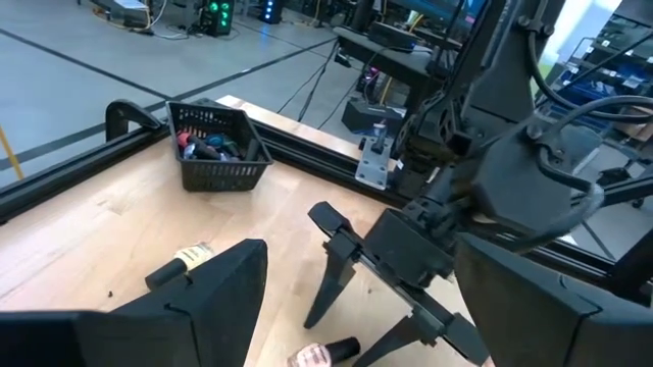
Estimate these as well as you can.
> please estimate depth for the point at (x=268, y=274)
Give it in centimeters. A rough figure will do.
33
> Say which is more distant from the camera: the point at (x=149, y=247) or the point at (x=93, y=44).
point at (x=93, y=44)
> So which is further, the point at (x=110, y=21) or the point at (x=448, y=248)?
point at (x=110, y=21)
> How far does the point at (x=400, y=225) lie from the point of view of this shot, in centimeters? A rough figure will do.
23
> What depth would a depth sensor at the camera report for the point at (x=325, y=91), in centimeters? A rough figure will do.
363
